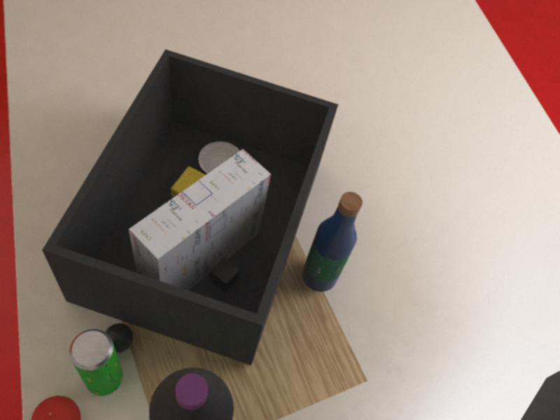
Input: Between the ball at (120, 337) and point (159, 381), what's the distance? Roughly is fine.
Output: 0.09m
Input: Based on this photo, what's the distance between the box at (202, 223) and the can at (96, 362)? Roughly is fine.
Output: 0.22m
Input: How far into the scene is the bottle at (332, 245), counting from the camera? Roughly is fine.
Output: 0.83m
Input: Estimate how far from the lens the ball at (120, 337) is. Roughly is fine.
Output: 0.83m
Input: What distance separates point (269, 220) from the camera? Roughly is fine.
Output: 1.01m
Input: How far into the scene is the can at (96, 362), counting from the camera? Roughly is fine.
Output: 0.72m
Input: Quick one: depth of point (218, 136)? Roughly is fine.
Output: 1.09m
